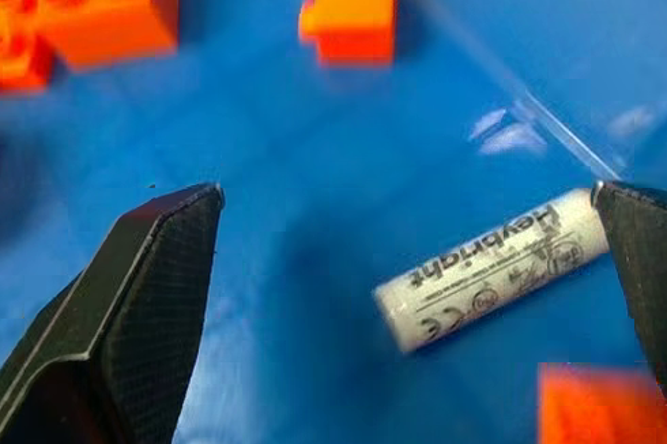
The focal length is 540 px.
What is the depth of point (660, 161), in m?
0.120
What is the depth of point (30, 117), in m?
0.143
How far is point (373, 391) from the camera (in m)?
0.103
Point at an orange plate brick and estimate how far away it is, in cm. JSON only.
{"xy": [349, 10], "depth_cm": 13.1}
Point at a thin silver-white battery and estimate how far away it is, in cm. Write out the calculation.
Pixel: (522, 255)
Edge pixels: (478, 237), (510, 301)
Size in pixels = √((510 − 478)² + (301 − 237)²) = 72 px
Actual size ≈ 1.4 cm
Depth = focal length × actual size ÷ size in pixels = 540 × 1.4 ÷ 72 = 10.5 cm
